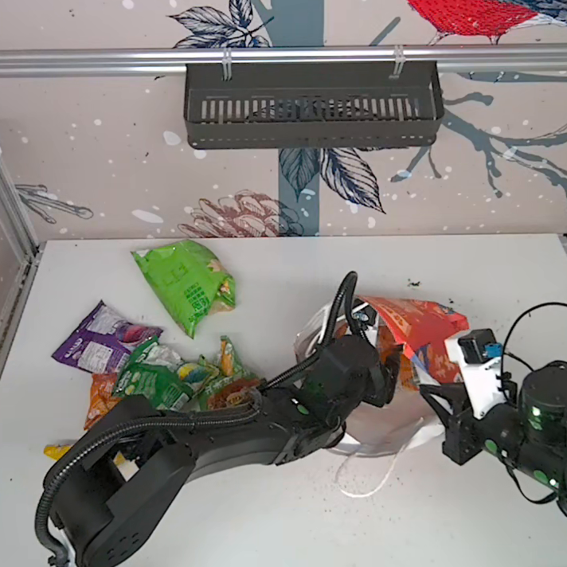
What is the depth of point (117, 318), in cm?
105.7
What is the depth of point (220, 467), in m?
0.568
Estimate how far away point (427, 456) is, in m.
0.703
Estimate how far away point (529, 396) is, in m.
0.541
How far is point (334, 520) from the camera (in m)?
0.865
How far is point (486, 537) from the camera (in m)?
0.847
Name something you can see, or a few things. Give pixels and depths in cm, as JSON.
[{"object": "bright green chips bag", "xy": [195, 283], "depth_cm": 106.4}]
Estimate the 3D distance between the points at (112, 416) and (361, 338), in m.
0.351
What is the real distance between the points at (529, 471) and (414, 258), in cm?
66.1
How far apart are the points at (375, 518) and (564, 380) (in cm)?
42.6
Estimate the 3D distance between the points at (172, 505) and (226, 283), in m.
0.621
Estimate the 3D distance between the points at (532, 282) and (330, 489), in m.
0.615
